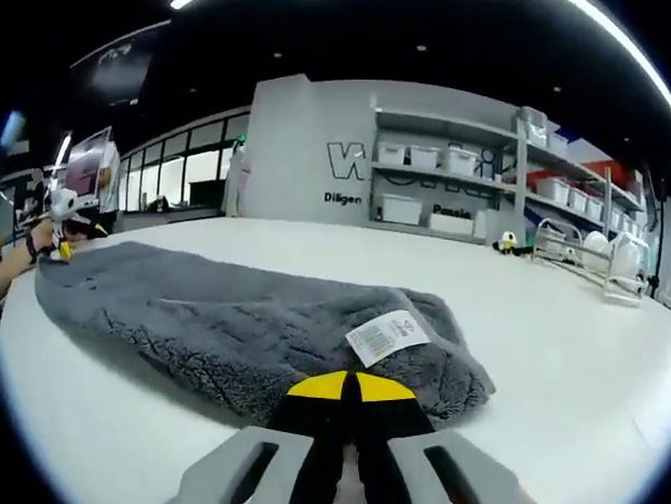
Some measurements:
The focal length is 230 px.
> Estimate the distance between the camera and the spot at (460,129). In m, please. Roughly is fine. Answer in JSON.
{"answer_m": 1.9}
> Estimate the distance between the camera and the spot at (305,121). In m, please. Roughly is fine. Answer in JSON.
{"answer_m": 2.6}
> Estimate the distance between the camera and the spot at (439,108). In m, please. Roughly is fine. Answer in JSON.
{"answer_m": 2.3}
> Estimate the distance between the camera and the spot at (484,161). In m, please. Roughly is fine. Answer in JSON.
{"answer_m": 2.2}
> Estimate the distance between the camera and the spot at (471,116). In m, please. Roughly is fine. Answer in JSON.
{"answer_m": 2.2}
> Which one is closer to the lens, the spot at (509,306) or the spot at (532,369), in this image? Answer in JSON.
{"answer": "spot at (532,369)"}
> Any idea how far the spot at (460,129) is from the spot at (471,116), in m? Roughly is fine. Answer in JSON.
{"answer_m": 0.6}
